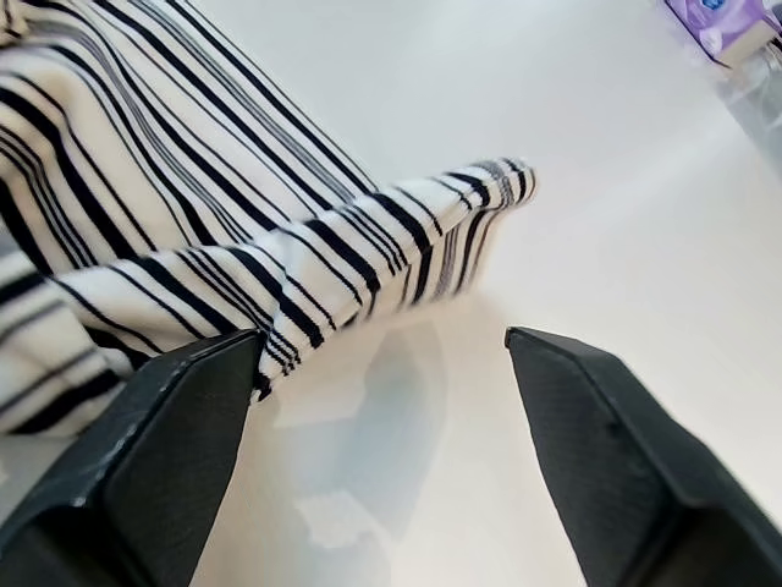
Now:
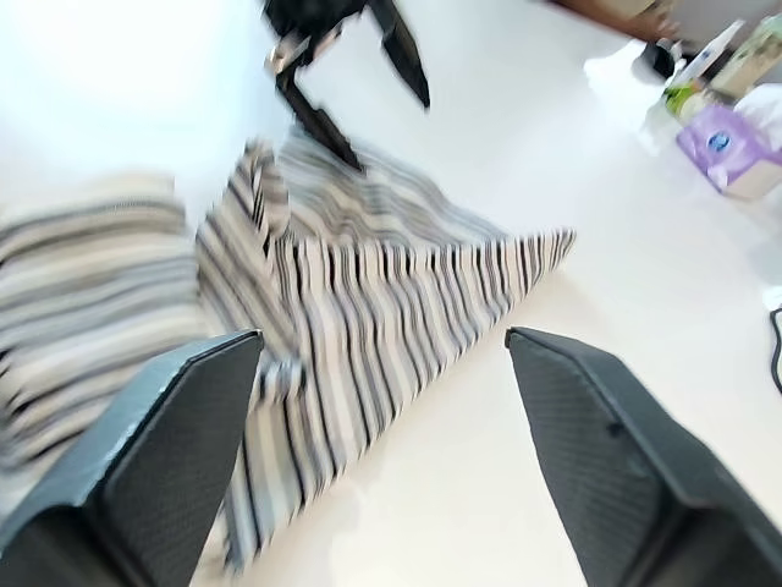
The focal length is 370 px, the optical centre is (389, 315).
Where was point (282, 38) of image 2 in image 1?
out of view
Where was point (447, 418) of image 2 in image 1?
hidden
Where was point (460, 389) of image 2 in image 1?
hidden
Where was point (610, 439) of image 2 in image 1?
on the gripper
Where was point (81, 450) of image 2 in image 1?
on the gripper
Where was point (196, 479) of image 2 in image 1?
on the gripper
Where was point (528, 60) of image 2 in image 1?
out of view
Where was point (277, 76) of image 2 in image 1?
out of view
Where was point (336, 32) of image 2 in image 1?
out of view
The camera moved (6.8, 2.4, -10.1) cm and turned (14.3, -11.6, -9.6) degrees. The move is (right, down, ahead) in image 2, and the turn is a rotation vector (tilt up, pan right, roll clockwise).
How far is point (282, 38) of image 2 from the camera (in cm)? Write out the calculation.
In image 1: out of view, so can't triangulate
Depth by eye ≈ 26.5 cm
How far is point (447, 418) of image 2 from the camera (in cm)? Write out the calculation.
In image 1: hidden, so can't triangulate
Depth by eye ≈ 21.7 cm
